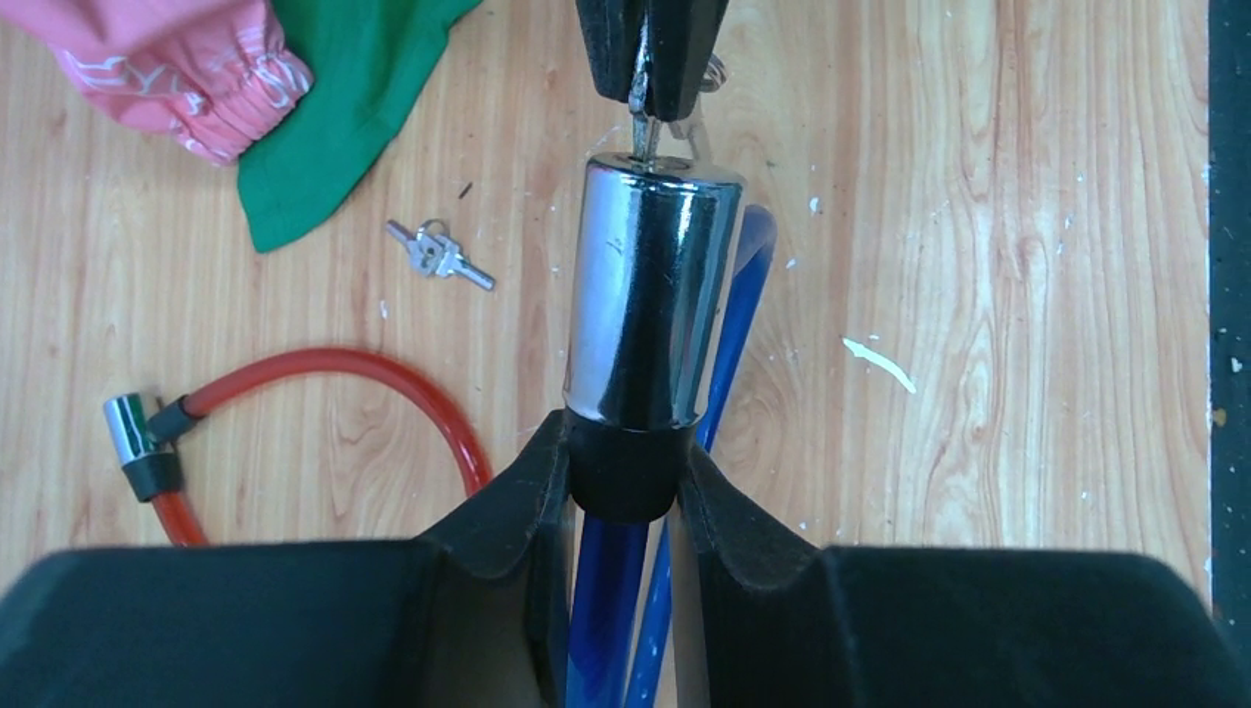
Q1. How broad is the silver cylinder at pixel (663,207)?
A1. The silver cylinder at pixel (663,207) has a width of 2.3 cm.

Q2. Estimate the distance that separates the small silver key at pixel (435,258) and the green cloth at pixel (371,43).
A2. Between the small silver key at pixel (435,258) and the green cloth at pixel (371,43), the distance is 11.8 cm.

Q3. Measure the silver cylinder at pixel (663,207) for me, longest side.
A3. The length of the silver cylinder at pixel (663,207) is about 4.2 cm.

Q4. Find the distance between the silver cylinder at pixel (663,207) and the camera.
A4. From the lens, the silver cylinder at pixel (663,207) is about 8.8 cm away.

